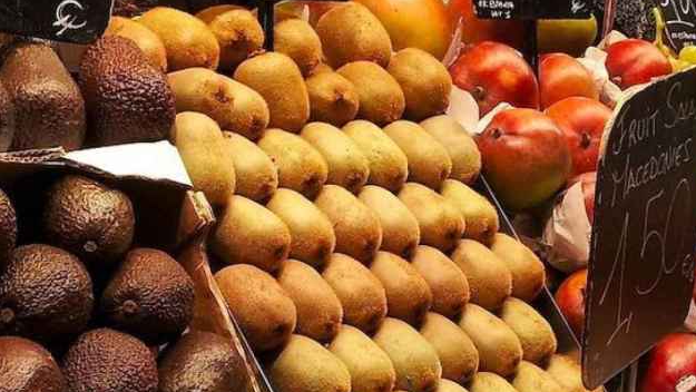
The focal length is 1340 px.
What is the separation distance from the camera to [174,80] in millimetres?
1972

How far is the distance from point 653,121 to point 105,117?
0.72m

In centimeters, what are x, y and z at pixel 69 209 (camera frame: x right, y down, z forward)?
(-32, 2, 155)

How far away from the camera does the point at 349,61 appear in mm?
2367

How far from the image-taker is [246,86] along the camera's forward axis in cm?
207

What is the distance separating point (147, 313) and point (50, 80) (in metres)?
0.32

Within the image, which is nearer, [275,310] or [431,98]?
[275,310]

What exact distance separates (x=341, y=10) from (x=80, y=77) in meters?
0.72

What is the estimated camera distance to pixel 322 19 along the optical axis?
7.87 ft

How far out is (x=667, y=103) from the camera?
1819mm

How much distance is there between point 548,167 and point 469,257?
30 cm

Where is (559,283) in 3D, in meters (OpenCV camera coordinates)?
(0.40, 0.17, 2.54)

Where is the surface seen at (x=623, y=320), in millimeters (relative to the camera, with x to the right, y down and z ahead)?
(367, 166, 1780)

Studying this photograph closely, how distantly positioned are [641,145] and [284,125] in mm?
614

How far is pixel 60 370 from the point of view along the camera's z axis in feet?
4.92

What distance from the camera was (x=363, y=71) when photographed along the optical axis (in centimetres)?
231

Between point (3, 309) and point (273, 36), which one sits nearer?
point (3, 309)

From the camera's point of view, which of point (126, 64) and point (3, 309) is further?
point (126, 64)

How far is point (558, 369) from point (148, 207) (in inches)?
35.2

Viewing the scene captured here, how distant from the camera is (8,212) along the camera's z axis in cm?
147

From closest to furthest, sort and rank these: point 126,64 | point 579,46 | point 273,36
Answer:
point 126,64 → point 273,36 → point 579,46

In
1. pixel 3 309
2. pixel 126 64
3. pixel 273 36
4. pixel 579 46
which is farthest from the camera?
pixel 579 46

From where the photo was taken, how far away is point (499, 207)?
2453 mm
